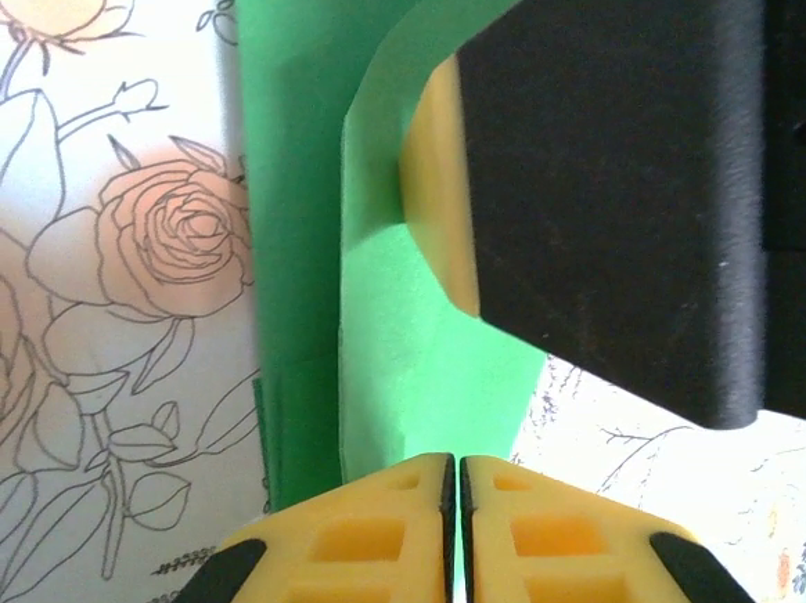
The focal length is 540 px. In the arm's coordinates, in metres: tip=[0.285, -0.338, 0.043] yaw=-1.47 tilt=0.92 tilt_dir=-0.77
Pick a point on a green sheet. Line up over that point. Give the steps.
Green sheet: pixel (319, 10)
Going straight down, the gripper lands at: (378, 458)
Error right in the image ≈ -0.015 m
Error up in the image ≈ 0.088 m
Image right, in the arm's axes = (cos(yaw), sin(yaw)) = (cos(-1.47), sin(-1.47)) = (0.101, -0.995)
Image up, in the arm's axes = (-sin(yaw), cos(yaw)) = (0.995, 0.101)
Move = error right × image right + error up × image up = -0.015 × (0.101, -0.995) + 0.088 × (0.995, 0.101) = (0.086, 0.024) m
Goal = tip + move = (0.285, -0.338) + (0.086, 0.024) = (0.371, -0.314) m
Distance to move = √(0.086² + 0.024²) = 0.089 m
Lined up before moving (within 0.02 m)? 0.089 ≥ 0.02, so no
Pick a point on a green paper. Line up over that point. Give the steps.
Green paper: pixel (435, 381)
Going straight down, the gripper lands at: (378, 458)
Error right in the image ≈ 0.015 m
Error up in the image ≈ 0.014 m
Image right, in the arm's axes = (cos(yaw), sin(yaw)) = (cos(-1.47), sin(-1.47)) = (0.101, -0.995)
Image up, in the arm's axes = (-sin(yaw), cos(yaw)) = (0.995, 0.101)
Move = error right × image right + error up × image up = 0.015 × (0.101, -0.995) + 0.014 × (0.995, 0.101) = (0.015, -0.014) m
Goal = tip + move = (0.285, -0.338) + (0.015, -0.014) = (0.300, -0.352) m
Distance to move = √(0.015² + (-0.014)²) = 0.021 m
Lined up before moving (within 0.02 m)? 0.021 ≥ 0.02, so no
